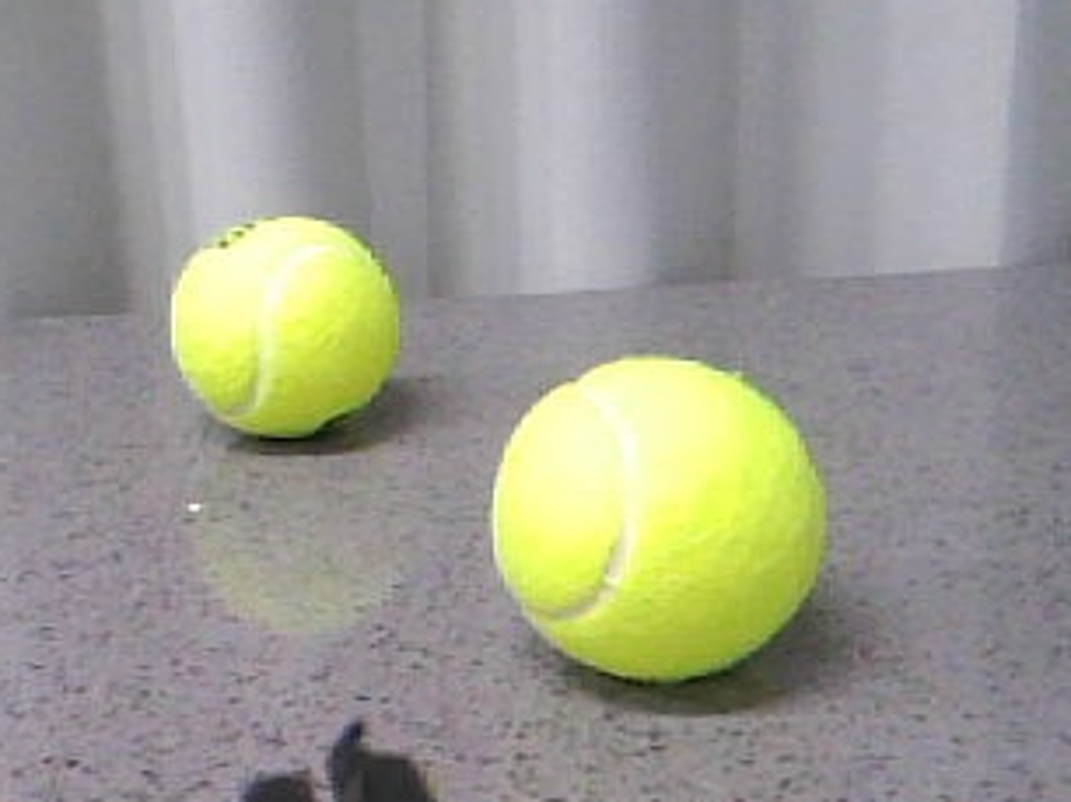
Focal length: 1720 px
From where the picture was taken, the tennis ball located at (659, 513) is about 33 cm away.
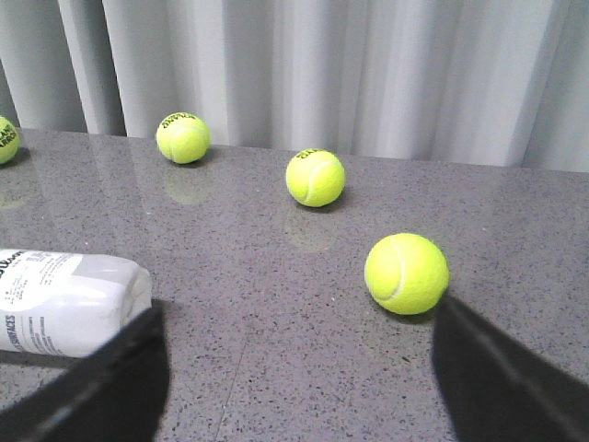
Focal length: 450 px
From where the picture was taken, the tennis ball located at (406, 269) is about 35 cm away.
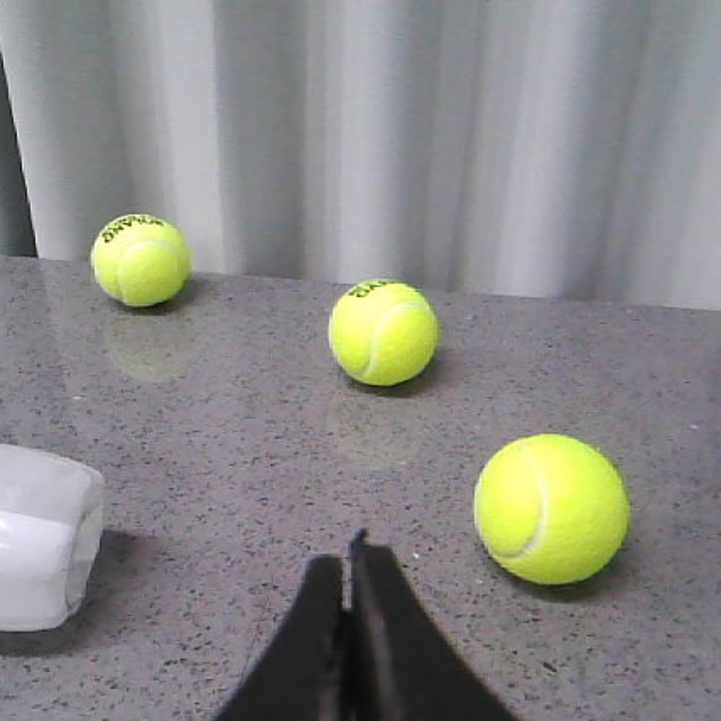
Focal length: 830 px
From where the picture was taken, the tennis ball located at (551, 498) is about 35 cm away.
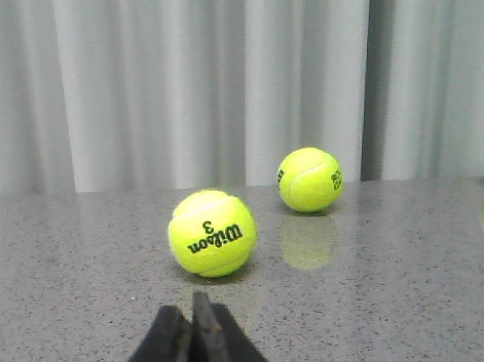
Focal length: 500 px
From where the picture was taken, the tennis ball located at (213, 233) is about 36 cm away.
